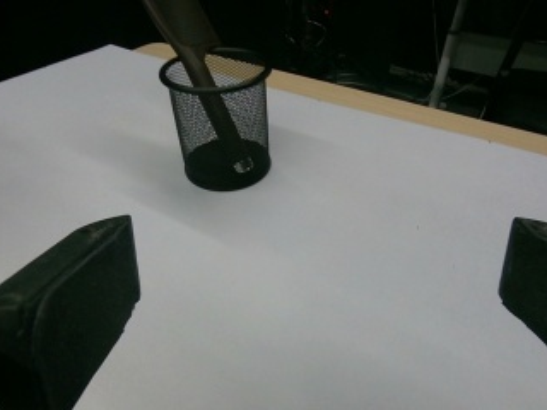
### which one closer to camera, the spot at (x=209, y=236) or the spot at (x=127, y=258)?
The spot at (x=127, y=258).

### What's the 3D distance the spot at (x=537, y=181) to the spot at (x=127, y=258)? (Unit: centimetres)
37.5 cm.

### Using depth, how far is the spot at (x=209, y=236) from the spot at (x=294, y=308)? (Unit: centimetres)
9.3 cm.

### What distance is the spot at (x=447, y=87) from the camera at? (Unit: centimetres)
174.1 cm.

